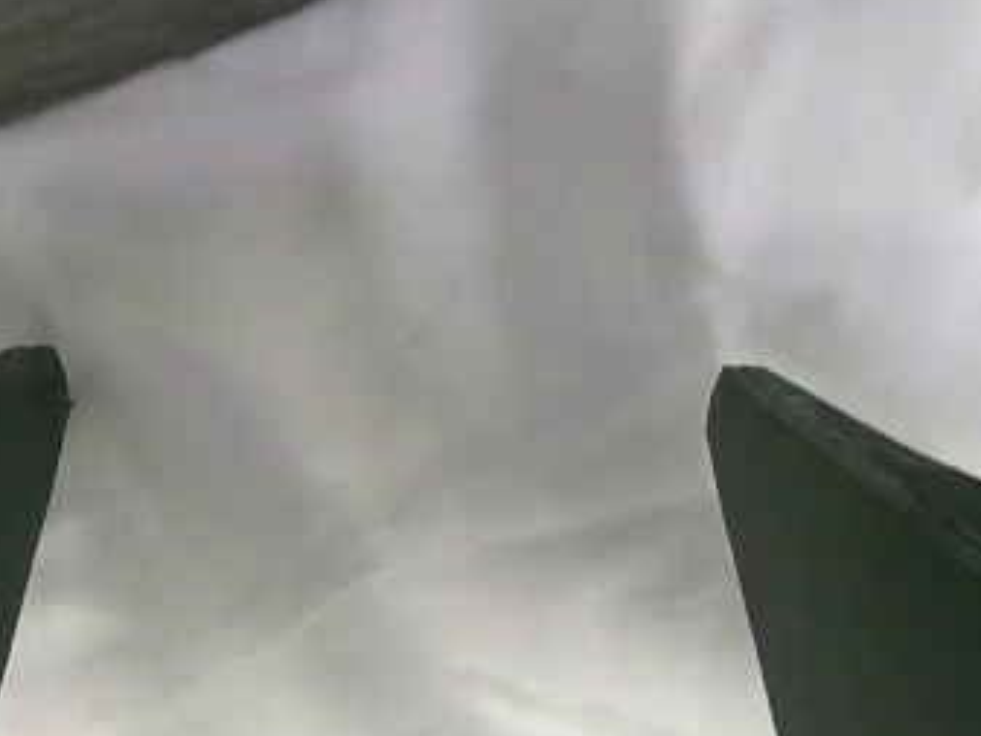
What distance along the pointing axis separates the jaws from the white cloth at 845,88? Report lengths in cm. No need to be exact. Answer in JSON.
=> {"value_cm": 3}
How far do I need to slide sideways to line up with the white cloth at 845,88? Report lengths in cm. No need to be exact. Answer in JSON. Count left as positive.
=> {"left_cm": -6}
